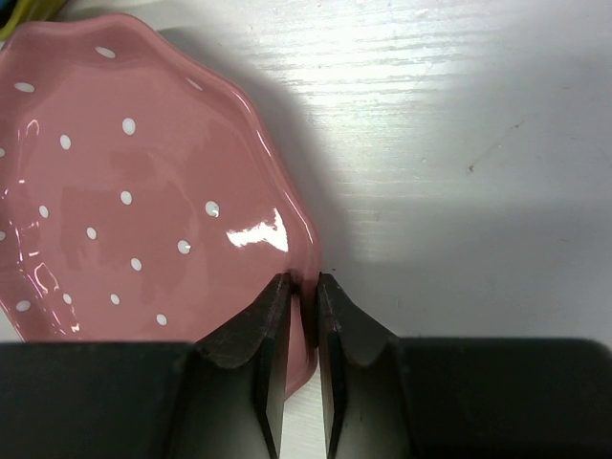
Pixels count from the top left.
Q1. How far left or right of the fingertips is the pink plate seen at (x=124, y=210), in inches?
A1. Left 3.1 inches.

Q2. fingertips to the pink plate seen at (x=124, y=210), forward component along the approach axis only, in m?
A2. 0.033 meters.

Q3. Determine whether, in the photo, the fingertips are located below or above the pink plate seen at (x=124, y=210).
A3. Below.

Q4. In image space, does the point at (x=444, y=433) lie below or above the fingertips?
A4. Below.

